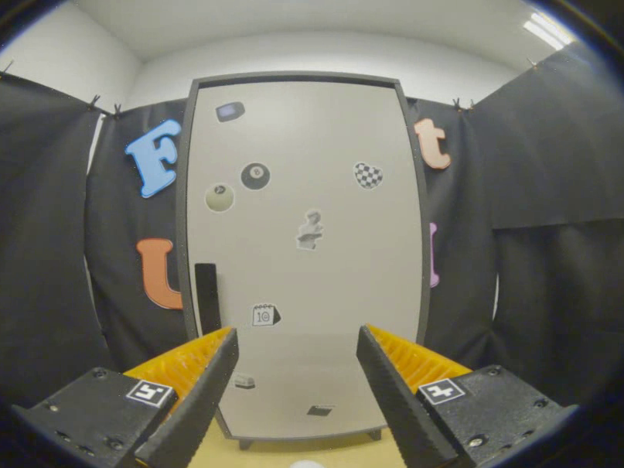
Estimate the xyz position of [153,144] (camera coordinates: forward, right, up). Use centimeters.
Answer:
(88.5, -70.6, 46.8)

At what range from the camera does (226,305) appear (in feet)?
1.22

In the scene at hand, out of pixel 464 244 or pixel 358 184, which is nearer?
pixel 358 184

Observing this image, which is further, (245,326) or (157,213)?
(157,213)

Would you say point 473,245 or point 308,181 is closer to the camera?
point 308,181

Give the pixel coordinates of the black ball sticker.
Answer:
(255,175)

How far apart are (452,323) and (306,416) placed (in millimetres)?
953

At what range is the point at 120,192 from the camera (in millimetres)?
886

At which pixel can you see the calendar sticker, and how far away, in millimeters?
(264, 315), 378 millimeters

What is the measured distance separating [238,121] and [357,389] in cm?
61.6

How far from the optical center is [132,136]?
0.89 metres

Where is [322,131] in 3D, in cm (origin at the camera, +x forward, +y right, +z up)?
(39.7, 2.2, 20.3)

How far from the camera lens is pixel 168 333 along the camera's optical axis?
864 mm

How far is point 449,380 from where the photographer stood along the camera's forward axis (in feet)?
0.23

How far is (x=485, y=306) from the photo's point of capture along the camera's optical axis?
946 millimetres

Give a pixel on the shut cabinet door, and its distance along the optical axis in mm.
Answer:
(303, 260), 388 mm

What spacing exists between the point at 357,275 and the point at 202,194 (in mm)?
295

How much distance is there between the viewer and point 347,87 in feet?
1.32

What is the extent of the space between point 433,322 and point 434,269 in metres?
0.31

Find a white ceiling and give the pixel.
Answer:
(291, 20)

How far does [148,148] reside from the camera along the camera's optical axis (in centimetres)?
88.2
